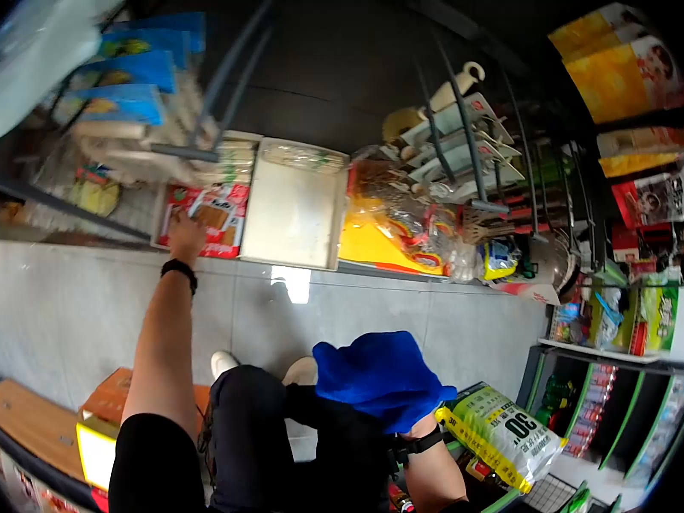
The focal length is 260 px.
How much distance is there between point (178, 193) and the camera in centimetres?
60.4

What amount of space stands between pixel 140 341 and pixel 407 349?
31.6 centimetres

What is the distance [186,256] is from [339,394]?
13.77 inches

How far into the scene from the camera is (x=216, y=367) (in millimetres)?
716

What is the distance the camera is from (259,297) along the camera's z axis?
846 mm

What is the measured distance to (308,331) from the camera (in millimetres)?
904

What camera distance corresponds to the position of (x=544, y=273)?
729 millimetres

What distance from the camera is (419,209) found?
0.72 meters

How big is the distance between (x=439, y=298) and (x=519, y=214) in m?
0.76

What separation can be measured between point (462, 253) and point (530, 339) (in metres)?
1.10

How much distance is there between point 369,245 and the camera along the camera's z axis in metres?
0.88

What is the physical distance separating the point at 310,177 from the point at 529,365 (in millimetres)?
1688

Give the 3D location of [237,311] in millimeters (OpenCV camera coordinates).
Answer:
(-345, 185, 810)

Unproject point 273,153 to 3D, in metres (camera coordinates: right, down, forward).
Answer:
(-0.183, -0.281, 0.658)

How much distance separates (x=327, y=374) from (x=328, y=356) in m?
0.02

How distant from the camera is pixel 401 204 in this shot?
0.71m

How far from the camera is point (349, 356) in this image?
0.31 meters

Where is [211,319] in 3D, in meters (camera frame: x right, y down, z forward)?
(-0.427, 0.209, 0.772)
